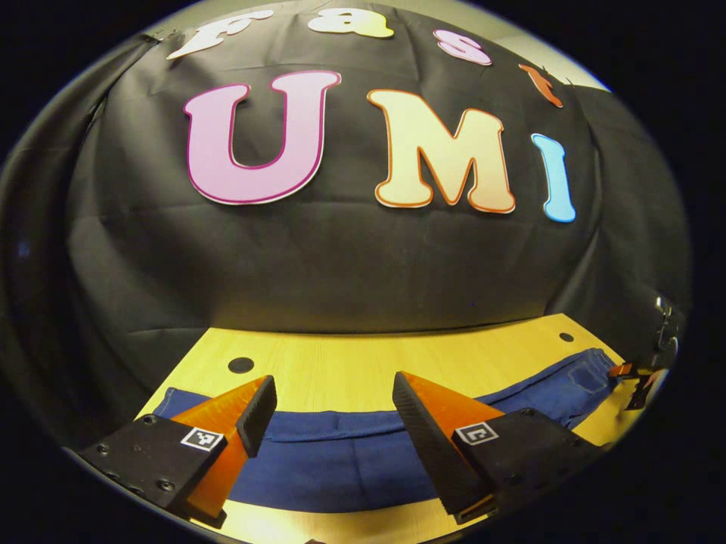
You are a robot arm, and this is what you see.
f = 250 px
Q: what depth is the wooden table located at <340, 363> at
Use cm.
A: 46.0 cm, roughly.
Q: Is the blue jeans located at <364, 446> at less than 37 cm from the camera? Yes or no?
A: Yes.
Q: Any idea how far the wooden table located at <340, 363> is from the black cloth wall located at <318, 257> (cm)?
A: About 24.7 cm apart.
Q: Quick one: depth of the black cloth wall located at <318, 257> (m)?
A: Close to 0.459 m.
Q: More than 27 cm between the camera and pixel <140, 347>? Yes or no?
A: Yes.
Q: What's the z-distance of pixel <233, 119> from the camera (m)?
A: Approximately 0.320 m.
